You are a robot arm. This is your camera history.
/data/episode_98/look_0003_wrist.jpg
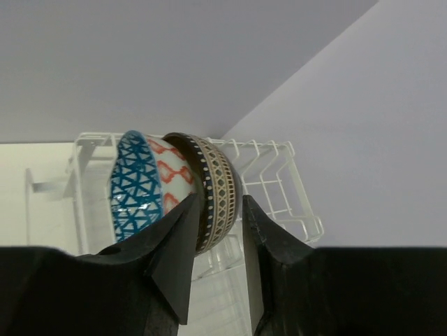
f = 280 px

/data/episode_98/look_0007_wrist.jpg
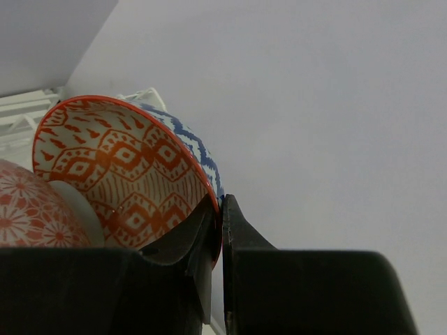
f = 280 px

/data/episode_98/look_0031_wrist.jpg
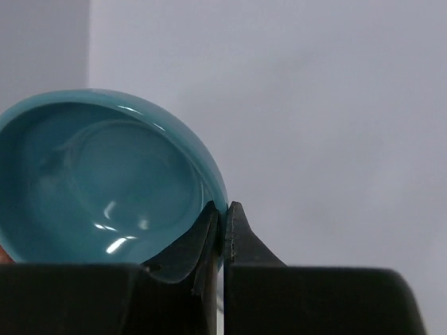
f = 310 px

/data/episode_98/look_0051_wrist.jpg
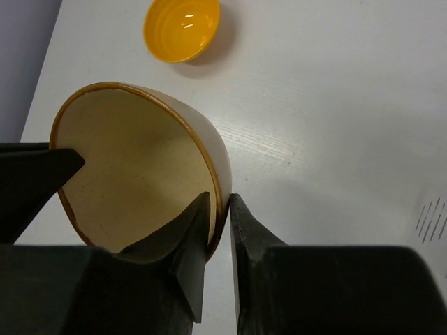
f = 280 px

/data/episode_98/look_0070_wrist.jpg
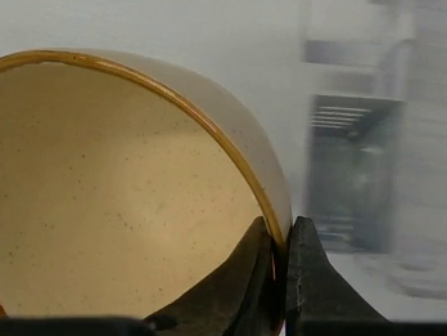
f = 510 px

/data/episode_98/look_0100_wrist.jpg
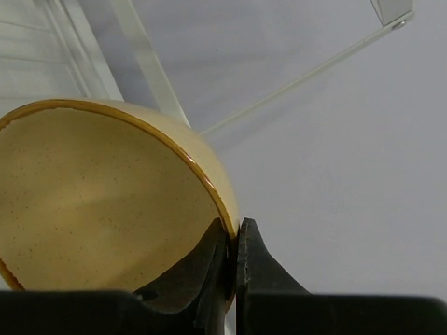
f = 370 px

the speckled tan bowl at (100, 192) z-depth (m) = 0.164
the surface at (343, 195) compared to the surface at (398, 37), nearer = surface at (398, 37)
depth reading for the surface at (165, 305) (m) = 0.067
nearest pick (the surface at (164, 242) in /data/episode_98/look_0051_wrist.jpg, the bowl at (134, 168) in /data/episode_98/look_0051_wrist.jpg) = surface at (164, 242) in /data/episode_98/look_0051_wrist.jpg
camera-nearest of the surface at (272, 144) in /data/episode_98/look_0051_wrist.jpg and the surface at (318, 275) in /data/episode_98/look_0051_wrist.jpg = surface at (318, 275) in /data/episode_98/look_0051_wrist.jpg
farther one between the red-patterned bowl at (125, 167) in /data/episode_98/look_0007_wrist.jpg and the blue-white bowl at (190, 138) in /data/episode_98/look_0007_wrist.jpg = red-patterned bowl
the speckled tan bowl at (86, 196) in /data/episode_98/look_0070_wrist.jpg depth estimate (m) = 0.186
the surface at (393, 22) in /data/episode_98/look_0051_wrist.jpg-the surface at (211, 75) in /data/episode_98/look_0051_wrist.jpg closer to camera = surface at (393, 22) in /data/episode_98/look_0051_wrist.jpg
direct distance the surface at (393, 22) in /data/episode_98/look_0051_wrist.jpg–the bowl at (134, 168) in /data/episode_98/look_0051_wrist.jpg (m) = 0.362
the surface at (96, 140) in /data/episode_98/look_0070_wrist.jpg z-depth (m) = 0.179
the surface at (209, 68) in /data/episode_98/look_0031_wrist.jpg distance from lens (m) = 0.406
